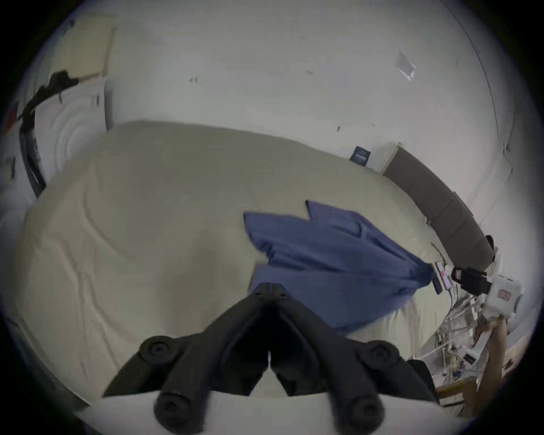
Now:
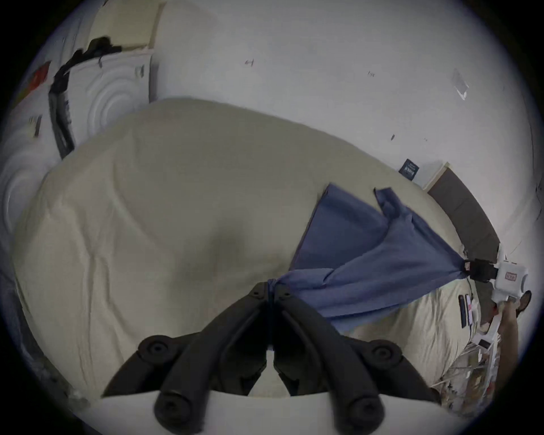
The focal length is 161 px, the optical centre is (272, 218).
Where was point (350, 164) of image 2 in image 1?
[291, 163]
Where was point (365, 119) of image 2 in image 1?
[308, 116]
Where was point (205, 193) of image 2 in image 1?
[155, 212]
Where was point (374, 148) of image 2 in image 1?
[322, 142]
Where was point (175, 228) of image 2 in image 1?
[136, 242]
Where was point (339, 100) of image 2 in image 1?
[281, 103]
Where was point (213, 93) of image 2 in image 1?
[164, 112]
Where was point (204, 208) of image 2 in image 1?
[155, 224]
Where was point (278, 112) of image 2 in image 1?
[225, 123]
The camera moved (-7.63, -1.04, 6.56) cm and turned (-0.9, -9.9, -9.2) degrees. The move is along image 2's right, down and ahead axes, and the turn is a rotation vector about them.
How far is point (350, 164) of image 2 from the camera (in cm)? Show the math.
In image 1: (291, 163)
Lens distortion: too large to triangulate
Depth by eye ≈ 55.3 cm
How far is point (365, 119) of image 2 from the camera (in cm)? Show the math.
In image 1: (308, 116)
Lens distortion: too large to triangulate
Depth by eye ≈ 73.8 cm
